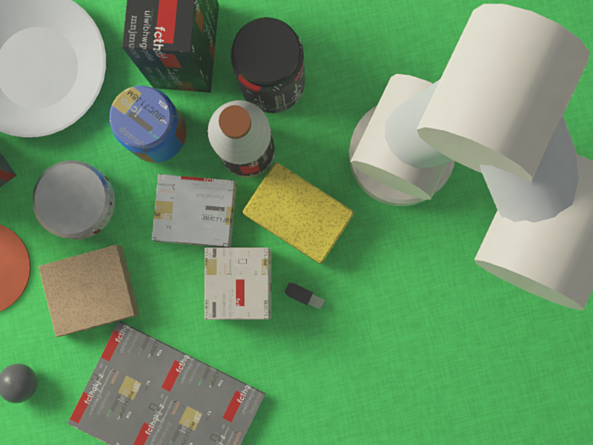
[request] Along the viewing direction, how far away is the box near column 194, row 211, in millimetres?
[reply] 994
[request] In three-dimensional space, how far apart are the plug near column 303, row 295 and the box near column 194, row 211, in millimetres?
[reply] 150
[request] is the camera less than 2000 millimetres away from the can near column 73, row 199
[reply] Yes
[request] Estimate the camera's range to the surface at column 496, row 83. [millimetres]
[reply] 600
